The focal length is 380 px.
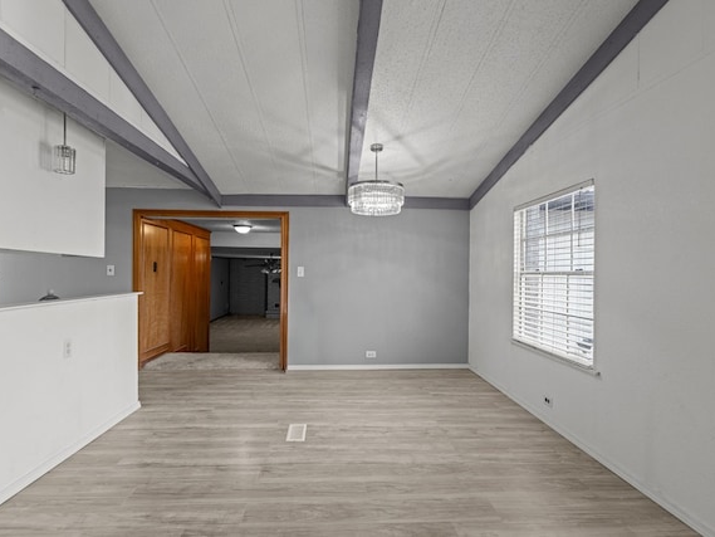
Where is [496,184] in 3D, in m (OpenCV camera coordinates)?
(1.62, -0.98, 4.40)

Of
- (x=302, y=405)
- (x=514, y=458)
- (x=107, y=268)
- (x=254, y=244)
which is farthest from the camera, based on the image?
(x=254, y=244)

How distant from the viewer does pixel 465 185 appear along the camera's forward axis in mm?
4845

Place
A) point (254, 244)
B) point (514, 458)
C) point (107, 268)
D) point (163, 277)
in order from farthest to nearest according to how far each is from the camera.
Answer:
point (254, 244) → point (163, 277) → point (107, 268) → point (514, 458)

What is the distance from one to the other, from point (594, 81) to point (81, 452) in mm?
4582

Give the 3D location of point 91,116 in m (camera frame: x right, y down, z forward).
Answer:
(-1.72, -0.98, 2.45)

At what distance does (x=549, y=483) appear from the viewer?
7.75 feet

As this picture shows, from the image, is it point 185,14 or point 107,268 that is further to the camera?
point 107,268

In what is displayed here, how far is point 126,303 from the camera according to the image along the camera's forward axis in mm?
3508

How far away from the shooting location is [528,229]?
3.85 m

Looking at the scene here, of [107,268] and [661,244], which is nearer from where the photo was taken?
[661,244]

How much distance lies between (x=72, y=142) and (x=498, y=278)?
421 centimetres

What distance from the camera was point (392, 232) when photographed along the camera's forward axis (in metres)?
5.18

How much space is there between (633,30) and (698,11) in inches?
16.5

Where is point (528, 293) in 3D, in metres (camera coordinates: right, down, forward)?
(1.73, 0.25, 3.83)

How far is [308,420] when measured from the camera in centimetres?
333

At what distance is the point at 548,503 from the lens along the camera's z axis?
2164 mm

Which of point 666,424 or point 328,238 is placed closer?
point 666,424

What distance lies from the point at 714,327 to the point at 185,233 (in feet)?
23.0

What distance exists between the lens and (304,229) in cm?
511

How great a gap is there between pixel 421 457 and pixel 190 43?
3220 mm

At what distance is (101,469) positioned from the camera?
2.50 metres

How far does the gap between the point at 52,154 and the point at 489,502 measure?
3628mm
